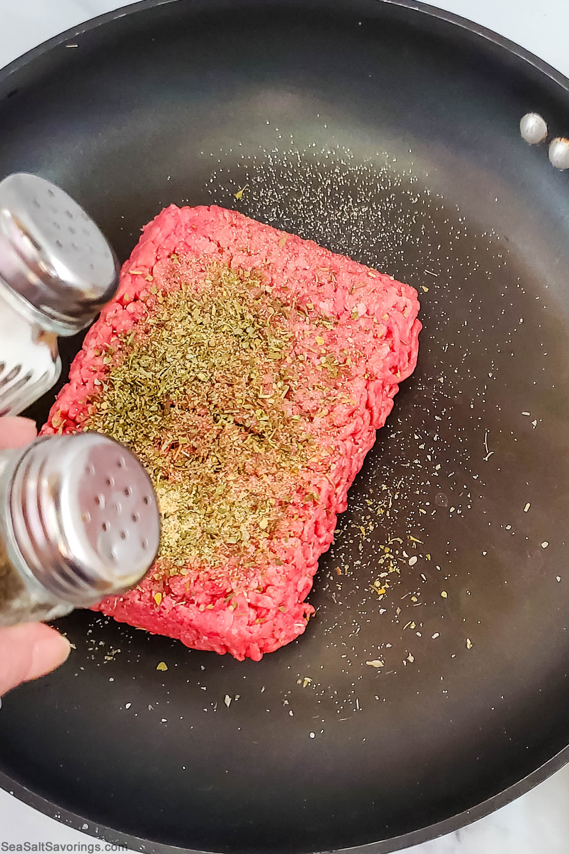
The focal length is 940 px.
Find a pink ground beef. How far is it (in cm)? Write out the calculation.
Location: (339, 431)
Opposite edges: (237, 656), (278, 232)
Span in pixels = sqrt((278 - 237)^2 + (656 - 232)^2) = 426 px
Real span ≈ 15.2 cm
Depth = focal length * real span / span in pixels = 940 * 15.2 / 426 = 33.5 cm
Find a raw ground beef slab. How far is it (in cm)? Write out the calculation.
Location: (241, 413)
Opposite edges: (220, 653), (254, 222)
Span in pixels = sqrt((254 - 220)^2 + (653 - 222)^2) = 432 px
Real span ≈ 15.2 cm
Depth = focal length * real span / span in pixels = 940 * 15.2 / 432 = 33.1 cm
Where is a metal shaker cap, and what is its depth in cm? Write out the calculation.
Location: (83, 516)
Opposite edges: (59, 436), (106, 595)
Span in pixels = sqrt((106 - 59)^2 + (595 - 436)^2) = 166 px
Real span ≈ 4.4 cm
Depth = focal length * real span / span in pixels = 940 * 4.4 / 166 = 24.9 cm
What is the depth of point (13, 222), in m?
0.277
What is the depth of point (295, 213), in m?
0.377
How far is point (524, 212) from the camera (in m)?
0.380
